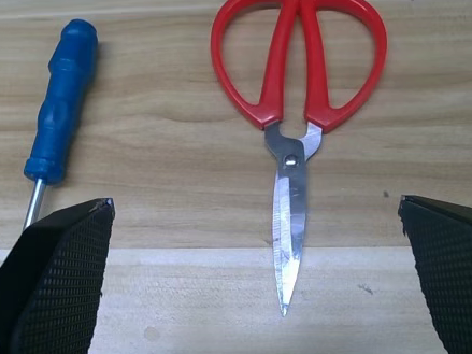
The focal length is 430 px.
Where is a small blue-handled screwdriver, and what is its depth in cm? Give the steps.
Location: (65, 100)
Edge pixels: (37, 119), (74, 130)
Span in pixels = sqrt((74 - 37)**2 + (130 - 119)**2) = 39 px
True span ~ 1.7 cm
Depth = focal length * true span / span in pixels = 430 * 1.7 / 39 = 18.7 cm
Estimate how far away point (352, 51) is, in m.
0.226
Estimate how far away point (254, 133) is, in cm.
20.9
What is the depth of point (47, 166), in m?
0.193
